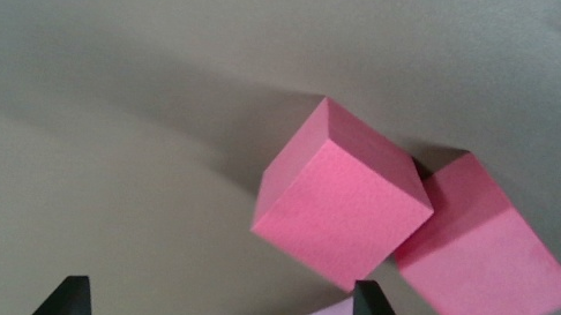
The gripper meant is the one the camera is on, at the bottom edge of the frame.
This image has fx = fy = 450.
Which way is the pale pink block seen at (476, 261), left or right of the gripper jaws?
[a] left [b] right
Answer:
b
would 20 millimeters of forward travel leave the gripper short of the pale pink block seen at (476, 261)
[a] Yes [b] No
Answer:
a
